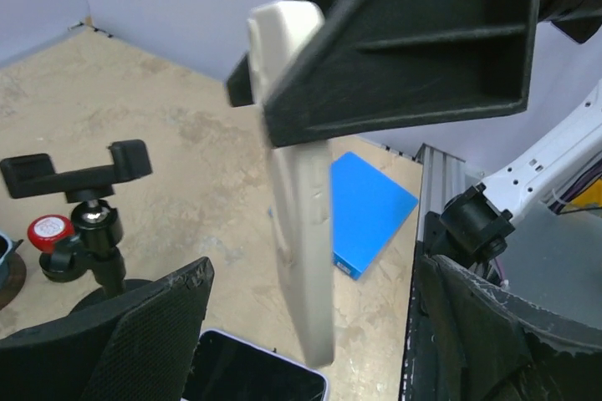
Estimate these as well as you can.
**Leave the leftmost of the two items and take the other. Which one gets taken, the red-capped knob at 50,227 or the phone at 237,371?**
the phone

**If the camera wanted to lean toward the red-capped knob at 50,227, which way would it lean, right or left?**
left

